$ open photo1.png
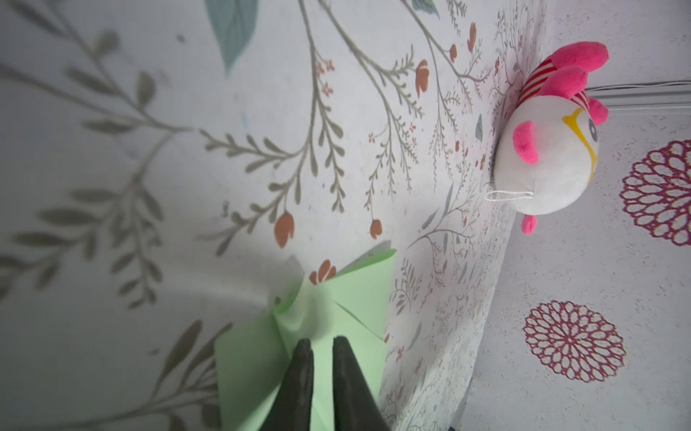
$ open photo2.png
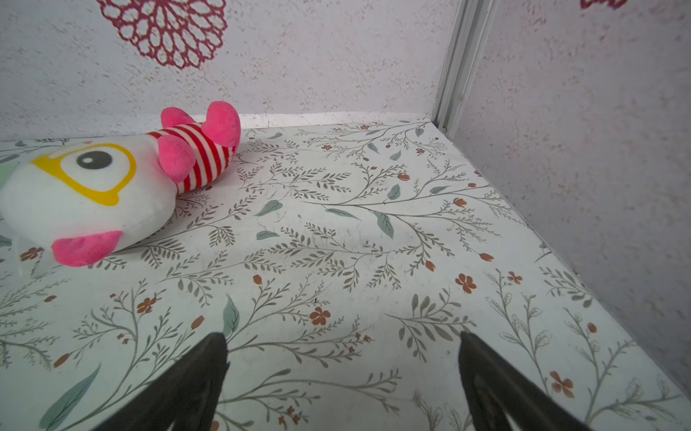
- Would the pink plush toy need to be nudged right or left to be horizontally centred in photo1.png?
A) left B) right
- A
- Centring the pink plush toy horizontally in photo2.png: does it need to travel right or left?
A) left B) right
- B
